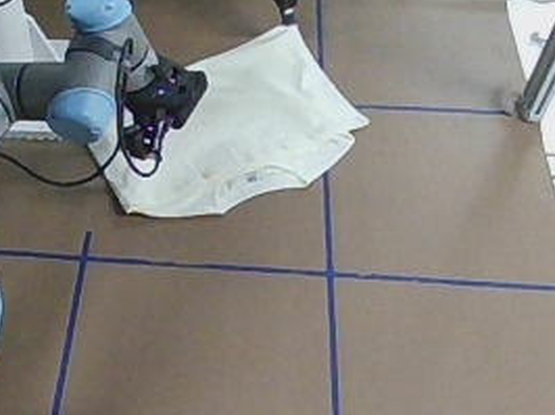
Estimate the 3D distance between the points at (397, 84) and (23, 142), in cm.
72.6
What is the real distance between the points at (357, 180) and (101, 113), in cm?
58.0
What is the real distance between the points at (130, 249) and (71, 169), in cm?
20.7
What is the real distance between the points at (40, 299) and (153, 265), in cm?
18.6
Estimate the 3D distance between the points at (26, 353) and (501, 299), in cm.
74.0
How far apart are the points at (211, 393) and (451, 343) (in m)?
0.373
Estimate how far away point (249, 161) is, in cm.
137.0
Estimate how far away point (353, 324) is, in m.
1.180
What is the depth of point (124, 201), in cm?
130.7
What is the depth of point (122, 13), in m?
0.952
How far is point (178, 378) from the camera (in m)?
1.126
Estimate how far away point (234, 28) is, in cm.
158.9
